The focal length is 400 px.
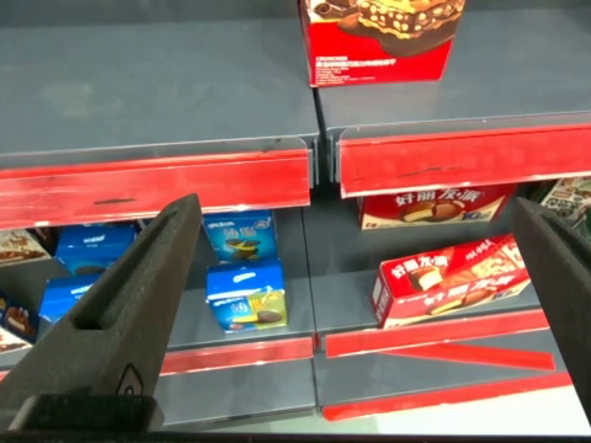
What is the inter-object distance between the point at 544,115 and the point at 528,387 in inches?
40.79

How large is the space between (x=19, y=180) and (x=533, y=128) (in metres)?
0.340

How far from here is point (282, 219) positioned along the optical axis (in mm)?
758

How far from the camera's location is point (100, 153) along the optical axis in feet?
0.879

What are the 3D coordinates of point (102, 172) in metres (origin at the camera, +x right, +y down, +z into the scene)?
(-0.120, -0.031, 0.264)

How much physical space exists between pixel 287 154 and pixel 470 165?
5.19 inches

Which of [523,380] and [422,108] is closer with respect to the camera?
[422,108]

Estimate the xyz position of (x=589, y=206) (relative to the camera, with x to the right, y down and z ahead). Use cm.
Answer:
(47.9, -2.5, 61.3)

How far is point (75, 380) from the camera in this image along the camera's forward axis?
7.0 cm

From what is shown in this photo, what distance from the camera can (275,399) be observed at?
97.5 cm

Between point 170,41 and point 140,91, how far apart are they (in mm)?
62

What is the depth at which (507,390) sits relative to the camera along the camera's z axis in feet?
3.337

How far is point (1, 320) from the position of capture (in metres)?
0.568

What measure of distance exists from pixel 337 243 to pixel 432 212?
0.592ft

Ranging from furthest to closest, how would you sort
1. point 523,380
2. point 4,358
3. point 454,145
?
point 523,380, point 4,358, point 454,145

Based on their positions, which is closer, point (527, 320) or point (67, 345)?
point (67, 345)

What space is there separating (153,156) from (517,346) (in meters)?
1.031

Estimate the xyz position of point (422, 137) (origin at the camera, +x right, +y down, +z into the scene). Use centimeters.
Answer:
(8.7, -5.8, 26.8)

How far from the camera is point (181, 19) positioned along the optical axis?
34.6 cm

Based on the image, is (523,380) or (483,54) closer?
(483,54)

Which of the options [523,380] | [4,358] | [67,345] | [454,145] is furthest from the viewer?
[523,380]

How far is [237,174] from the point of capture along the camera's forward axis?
271mm

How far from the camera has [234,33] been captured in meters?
0.332
